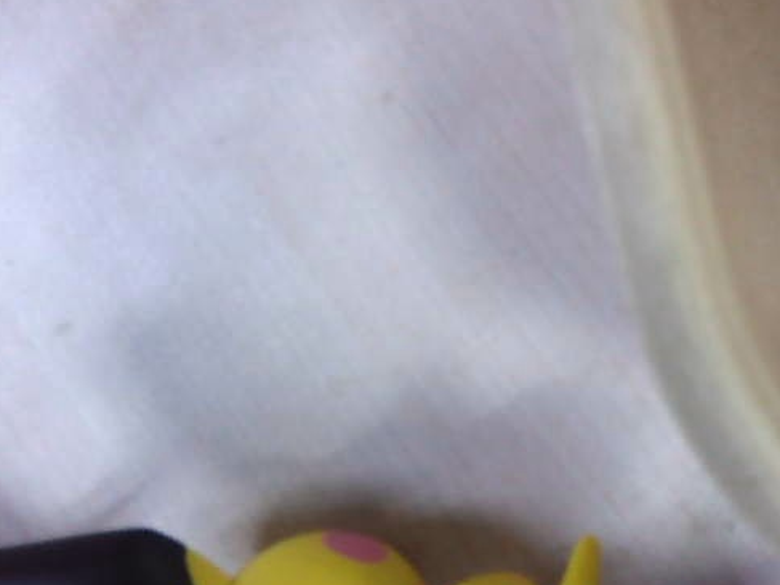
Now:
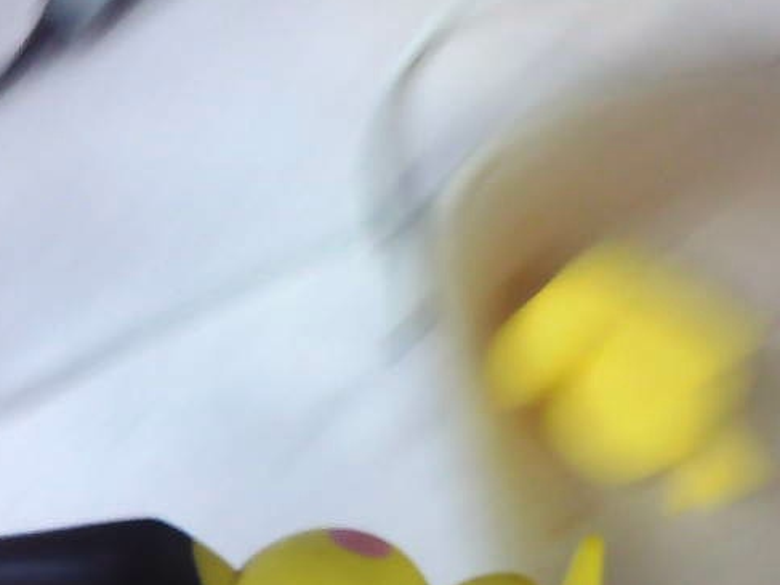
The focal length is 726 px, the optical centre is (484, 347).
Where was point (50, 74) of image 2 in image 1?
out of view
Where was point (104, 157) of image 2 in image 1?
out of view
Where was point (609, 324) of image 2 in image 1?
out of view
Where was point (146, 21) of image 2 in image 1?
out of view
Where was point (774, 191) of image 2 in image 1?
out of view
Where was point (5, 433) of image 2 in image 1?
out of view
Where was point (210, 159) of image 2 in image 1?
out of view
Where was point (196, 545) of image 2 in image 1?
on the gripper
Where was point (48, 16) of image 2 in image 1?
out of view
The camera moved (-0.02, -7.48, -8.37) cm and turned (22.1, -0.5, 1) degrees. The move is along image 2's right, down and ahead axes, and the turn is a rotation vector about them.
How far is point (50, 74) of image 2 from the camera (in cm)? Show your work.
In image 1: out of view, so can't triangulate
Depth ≈ 24.5 cm
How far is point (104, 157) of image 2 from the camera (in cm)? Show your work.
In image 1: out of view, so can't triangulate
Depth ≈ 23.5 cm
